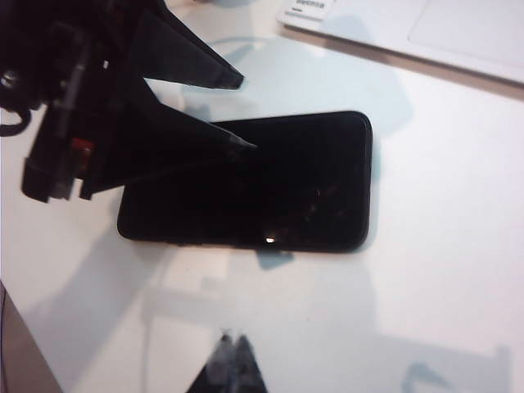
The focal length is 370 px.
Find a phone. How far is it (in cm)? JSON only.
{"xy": [295, 194], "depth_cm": 20.8}
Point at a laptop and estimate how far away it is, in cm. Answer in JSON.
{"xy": [476, 36], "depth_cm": 19.7}
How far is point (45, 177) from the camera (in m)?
0.146
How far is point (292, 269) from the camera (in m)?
0.203
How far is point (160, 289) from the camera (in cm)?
23.3
